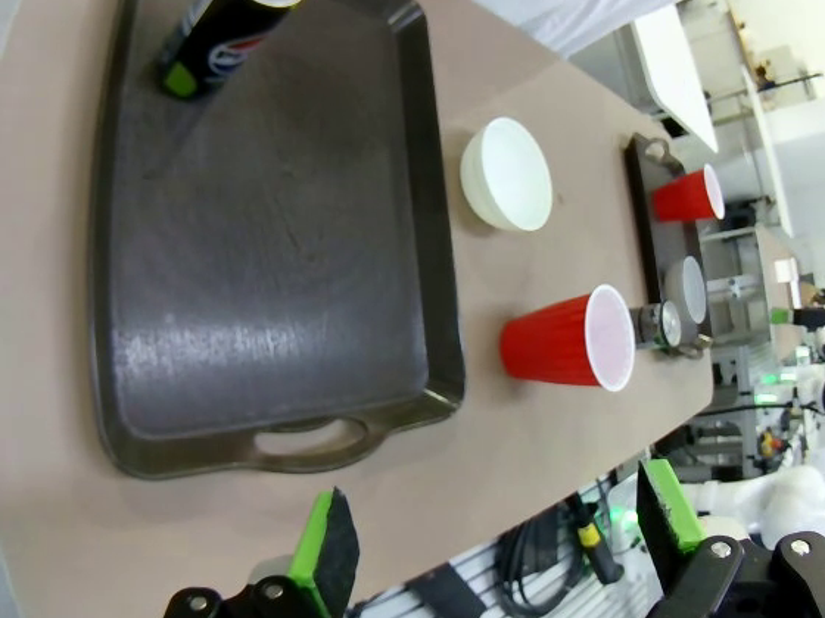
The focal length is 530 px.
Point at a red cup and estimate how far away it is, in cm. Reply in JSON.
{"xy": [578, 340], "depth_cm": 45.1}
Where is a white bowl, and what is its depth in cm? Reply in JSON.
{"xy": [506, 174], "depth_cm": 49.0}
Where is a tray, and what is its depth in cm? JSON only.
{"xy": [273, 272], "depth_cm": 33.8}
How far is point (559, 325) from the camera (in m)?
0.470
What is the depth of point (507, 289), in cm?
54.4
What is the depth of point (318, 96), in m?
0.387
